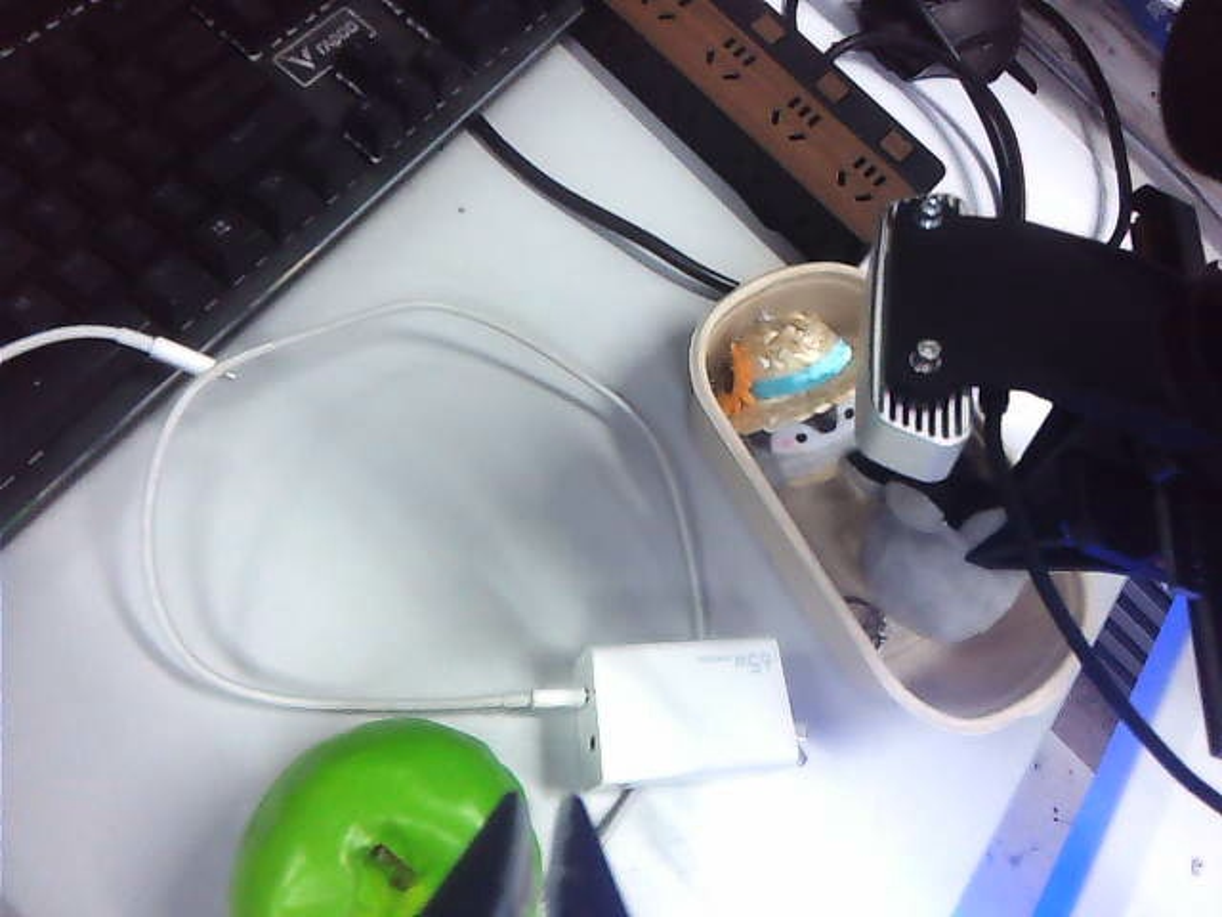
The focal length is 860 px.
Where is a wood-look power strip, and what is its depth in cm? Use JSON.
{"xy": [749, 94], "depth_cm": 40.5}
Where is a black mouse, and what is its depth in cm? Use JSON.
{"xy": [982, 29], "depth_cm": 49.8}
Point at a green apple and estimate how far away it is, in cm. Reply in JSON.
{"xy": [367, 822], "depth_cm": 20.9}
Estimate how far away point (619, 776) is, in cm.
26.9
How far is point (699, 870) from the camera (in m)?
0.299
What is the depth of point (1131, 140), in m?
0.556
